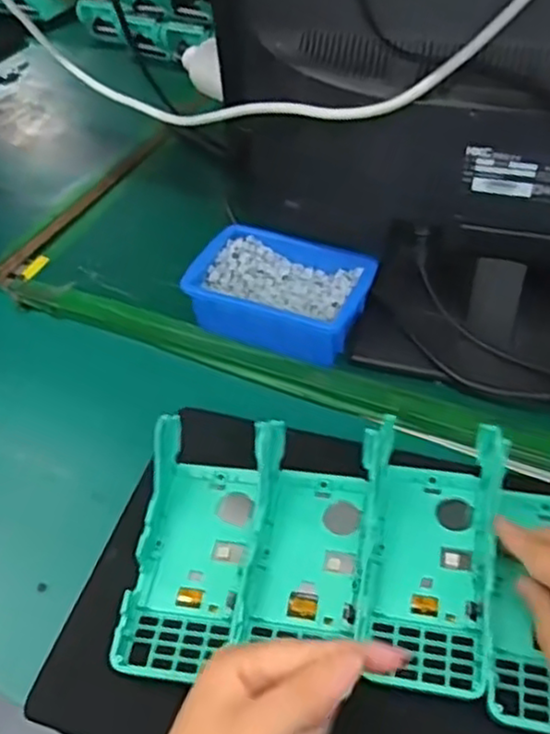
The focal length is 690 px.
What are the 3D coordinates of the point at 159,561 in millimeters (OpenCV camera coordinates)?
(-79, 133, 468)

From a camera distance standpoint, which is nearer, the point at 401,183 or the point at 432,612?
the point at 432,612

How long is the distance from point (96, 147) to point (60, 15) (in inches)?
14.52

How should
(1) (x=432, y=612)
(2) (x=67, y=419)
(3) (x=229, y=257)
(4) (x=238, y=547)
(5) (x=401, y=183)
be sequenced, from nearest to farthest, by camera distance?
(1) (x=432, y=612) → (4) (x=238, y=547) → (5) (x=401, y=183) → (3) (x=229, y=257) → (2) (x=67, y=419)

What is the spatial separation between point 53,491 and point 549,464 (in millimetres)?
581

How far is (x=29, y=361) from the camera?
0.73m

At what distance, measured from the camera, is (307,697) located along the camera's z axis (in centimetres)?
31.2

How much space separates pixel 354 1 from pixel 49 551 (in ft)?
2.28

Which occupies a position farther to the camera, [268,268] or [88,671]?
[268,268]

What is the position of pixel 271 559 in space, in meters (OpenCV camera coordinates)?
(-0.002, 0.130, 0.464)

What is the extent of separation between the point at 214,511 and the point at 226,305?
187 mm

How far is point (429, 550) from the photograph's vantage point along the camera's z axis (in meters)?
0.46

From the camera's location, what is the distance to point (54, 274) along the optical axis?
0.69 metres

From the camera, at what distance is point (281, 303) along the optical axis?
585 mm

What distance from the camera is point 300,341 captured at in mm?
576

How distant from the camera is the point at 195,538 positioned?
0.48 m

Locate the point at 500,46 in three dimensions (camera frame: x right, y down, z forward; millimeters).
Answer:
(147, -208, 452)

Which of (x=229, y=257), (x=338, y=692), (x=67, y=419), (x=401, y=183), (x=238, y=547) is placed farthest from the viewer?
(x=67, y=419)

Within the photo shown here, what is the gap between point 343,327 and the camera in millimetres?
568

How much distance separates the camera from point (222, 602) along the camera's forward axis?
0.44 metres

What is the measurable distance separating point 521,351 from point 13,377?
1.690 feet

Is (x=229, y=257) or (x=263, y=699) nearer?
(x=263, y=699)

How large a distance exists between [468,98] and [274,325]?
0.23 metres
